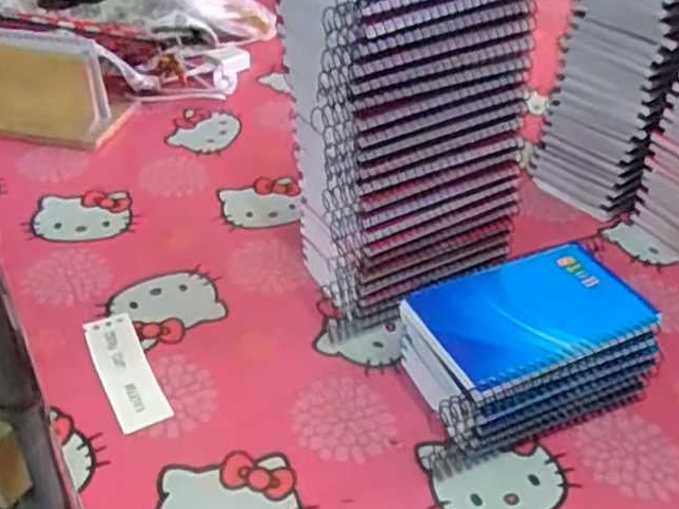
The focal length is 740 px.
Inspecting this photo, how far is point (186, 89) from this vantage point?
32.02 inches

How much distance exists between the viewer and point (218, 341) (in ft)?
1.697

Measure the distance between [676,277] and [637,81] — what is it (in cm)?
15.9

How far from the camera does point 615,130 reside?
2.023 feet

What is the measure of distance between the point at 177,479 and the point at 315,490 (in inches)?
3.13

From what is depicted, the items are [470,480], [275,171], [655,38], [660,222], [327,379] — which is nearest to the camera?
[470,480]

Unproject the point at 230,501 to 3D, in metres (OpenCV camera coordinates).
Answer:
(-0.061, 0.139, 0.419)

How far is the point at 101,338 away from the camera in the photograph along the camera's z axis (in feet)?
1.716

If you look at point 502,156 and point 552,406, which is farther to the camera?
point 502,156

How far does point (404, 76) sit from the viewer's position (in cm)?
42.3

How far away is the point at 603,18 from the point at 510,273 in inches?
9.78

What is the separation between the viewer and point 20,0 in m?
0.909

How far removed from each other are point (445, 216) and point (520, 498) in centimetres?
18.7

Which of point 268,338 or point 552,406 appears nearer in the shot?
point 552,406

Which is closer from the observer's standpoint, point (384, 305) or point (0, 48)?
point (384, 305)

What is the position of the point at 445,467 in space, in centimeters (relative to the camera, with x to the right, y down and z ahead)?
(6.2, 12.4, 43.1)

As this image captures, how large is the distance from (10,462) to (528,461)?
75.4cm

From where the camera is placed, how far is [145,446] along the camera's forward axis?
1.462 ft

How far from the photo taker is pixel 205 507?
1.357 ft

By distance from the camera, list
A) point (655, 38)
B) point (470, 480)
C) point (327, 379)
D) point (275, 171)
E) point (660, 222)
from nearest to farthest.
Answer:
point (470, 480)
point (327, 379)
point (655, 38)
point (660, 222)
point (275, 171)

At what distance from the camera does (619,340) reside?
431 millimetres

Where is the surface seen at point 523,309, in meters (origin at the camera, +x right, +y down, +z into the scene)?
(0.112, 0.033, 0.449)

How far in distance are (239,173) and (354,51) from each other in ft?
1.045
